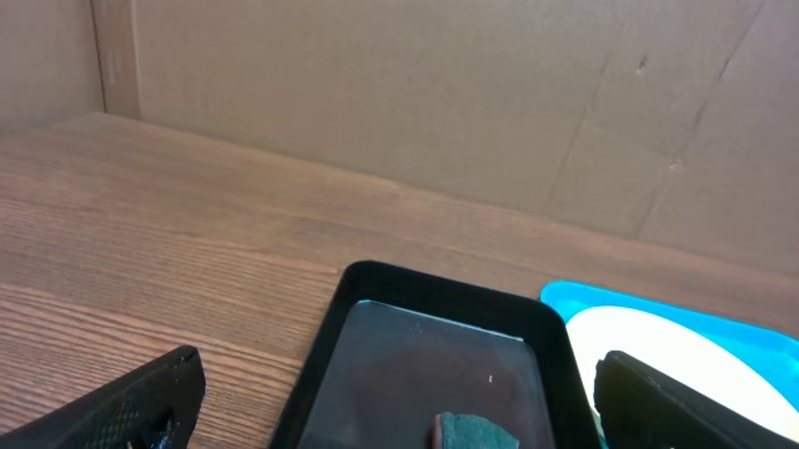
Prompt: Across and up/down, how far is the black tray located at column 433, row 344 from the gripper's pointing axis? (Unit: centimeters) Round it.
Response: Right 3 centimeters, down 17 centimeters

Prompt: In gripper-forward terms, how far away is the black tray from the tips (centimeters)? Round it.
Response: 19 centimeters

